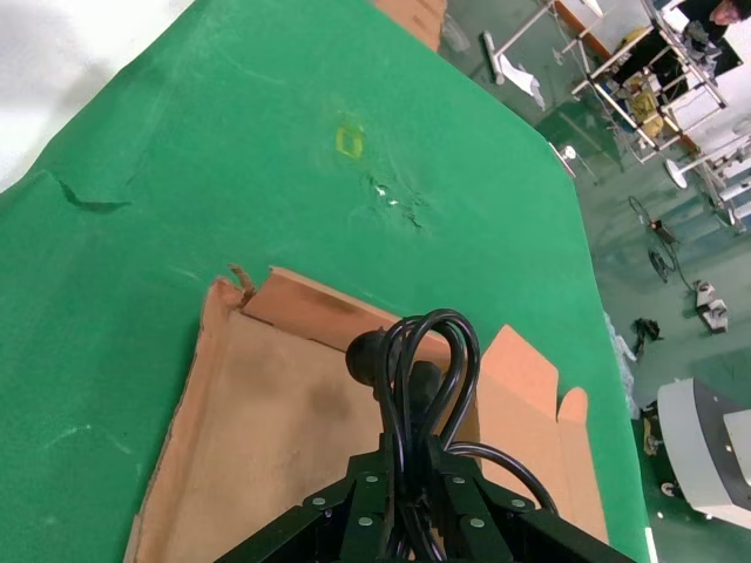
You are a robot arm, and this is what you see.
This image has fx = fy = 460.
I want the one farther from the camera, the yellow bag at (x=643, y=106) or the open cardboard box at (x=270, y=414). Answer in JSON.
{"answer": "yellow bag"}
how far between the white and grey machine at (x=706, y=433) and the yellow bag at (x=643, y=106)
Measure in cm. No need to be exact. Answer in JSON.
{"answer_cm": 340}
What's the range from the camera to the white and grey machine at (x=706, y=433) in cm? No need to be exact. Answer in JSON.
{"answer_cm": 184}
